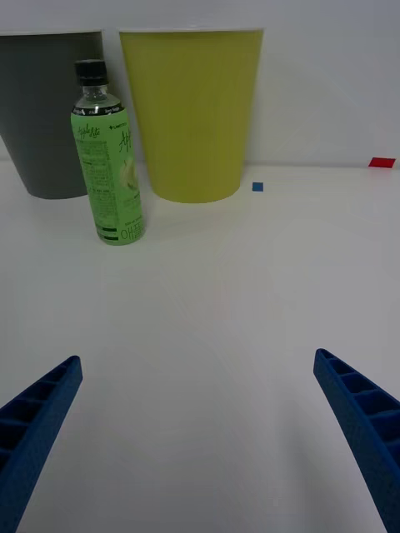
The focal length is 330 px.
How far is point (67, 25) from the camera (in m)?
0.532
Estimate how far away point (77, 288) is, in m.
0.360
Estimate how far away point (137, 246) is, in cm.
42.6
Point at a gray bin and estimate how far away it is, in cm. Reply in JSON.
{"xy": [50, 116], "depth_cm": 46.1}
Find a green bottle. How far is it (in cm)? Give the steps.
Location: (108, 161)
Endpoints: (89, 59), (120, 245)
Span in the image = √((120 − 89)² + (245 − 59)²) = 189 px
True span ≈ 20.6 cm
Distance = focal length × true span / span in the image = 330 × 20.6 / 189 = 36.0 cm
